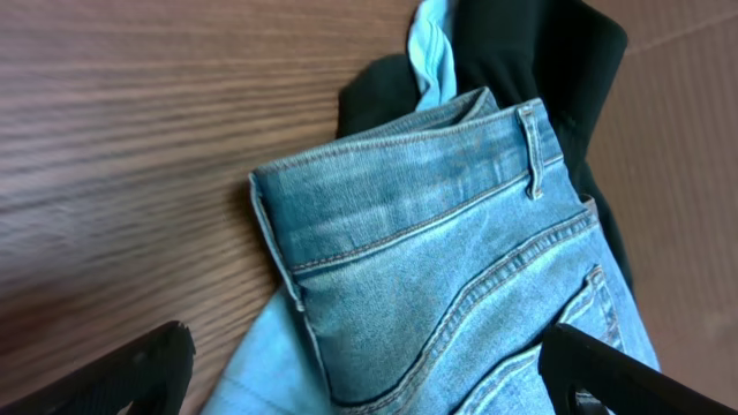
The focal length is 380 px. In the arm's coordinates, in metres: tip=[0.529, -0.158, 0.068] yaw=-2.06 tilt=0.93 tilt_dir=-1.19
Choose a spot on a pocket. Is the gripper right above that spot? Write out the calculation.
Pocket: pixel (511, 392)
Spot straight below the gripper: (253, 324)
Offset right in the image ≈ 0.092 m
Offset up in the image ≈ -0.029 m
Image right, in the arm's axes = (cos(yaw), sin(yaw)) = (cos(-2.06), sin(-2.06)) = (-0.470, -0.883)
Image up, in the arm's axes = (-sin(yaw), cos(yaw)) = (0.883, -0.470)
Move = offset right * image right + offset up * image up = 0.092 * (-0.470, -0.883) + (-0.029) * (0.883, -0.470) = (-0.069, -0.068) m
Goal = tip + move = (0.529, -0.158) + (-0.069, -0.068) = (0.460, -0.226) m
Length of the move = sqrt((-0.069)^2 + (-0.068)^2) = 0.097 m
Lined up (within 0.02 m)? 0.097 >= 0.02, so no
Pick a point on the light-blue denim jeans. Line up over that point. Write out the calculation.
Light-blue denim jeans: pixel (431, 229)
Spot straight below the gripper: (253, 324)
Offset right in the image ≈ 0.053 m
Offset up in the image ≈ 0.037 m
Image right, in the arm's axes = (cos(yaw), sin(yaw)) = (cos(-2.06), sin(-2.06)) = (-0.470, -0.883)
Image up, in the arm's axes = (-sin(yaw), cos(yaw)) = (0.883, -0.470)
Move = offset right * image right + offset up * image up = 0.053 * (-0.470, -0.883) + 0.037 * (0.883, -0.470) = (0.008, -0.064) m
Goal = tip + move = (0.529, -0.158) + (0.008, -0.064) = (0.537, -0.222) m
Length of the move = sqrt(0.008^2 + (-0.064)^2) = 0.064 m
Lined up before moving (within 0.02 m)? 0.064 >= 0.02, so no
